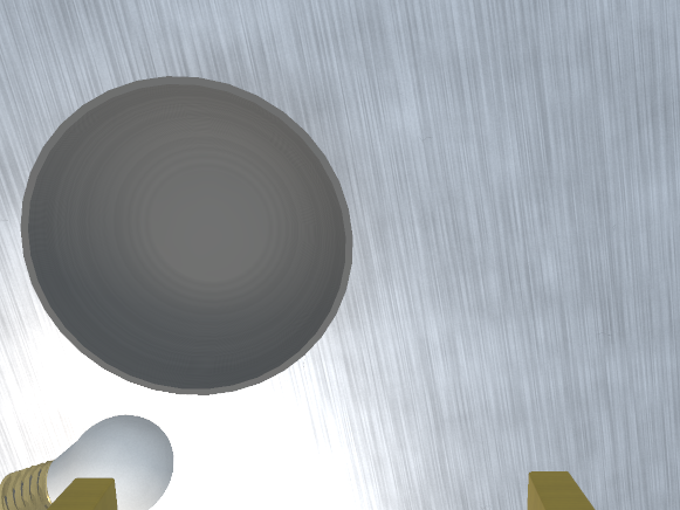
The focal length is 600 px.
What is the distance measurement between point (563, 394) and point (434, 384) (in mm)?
70

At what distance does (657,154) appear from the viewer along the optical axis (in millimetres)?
285

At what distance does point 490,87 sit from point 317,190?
0.095 metres

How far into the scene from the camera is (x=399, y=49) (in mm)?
273

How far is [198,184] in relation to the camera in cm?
28.6

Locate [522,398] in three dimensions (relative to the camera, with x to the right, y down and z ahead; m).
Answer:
(0.097, 0.076, 0.318)

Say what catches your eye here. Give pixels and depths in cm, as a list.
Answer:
- bowl (186, 235): 29.2 cm
- bulb (91, 456): 28.1 cm

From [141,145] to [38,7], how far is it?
2.95 inches

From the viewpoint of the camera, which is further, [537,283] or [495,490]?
[495,490]

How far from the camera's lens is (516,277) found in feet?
0.987

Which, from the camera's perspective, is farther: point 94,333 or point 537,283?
point 537,283

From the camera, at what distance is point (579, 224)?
0.963 ft

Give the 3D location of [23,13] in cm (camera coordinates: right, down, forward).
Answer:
(-14.0, -10.7, 27.1)

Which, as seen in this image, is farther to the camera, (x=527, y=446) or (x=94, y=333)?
(x=527, y=446)

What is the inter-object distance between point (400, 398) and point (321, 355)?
4.9 centimetres

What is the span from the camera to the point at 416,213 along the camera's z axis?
293mm

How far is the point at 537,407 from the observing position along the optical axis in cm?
31.9

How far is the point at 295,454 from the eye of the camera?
12.87 inches
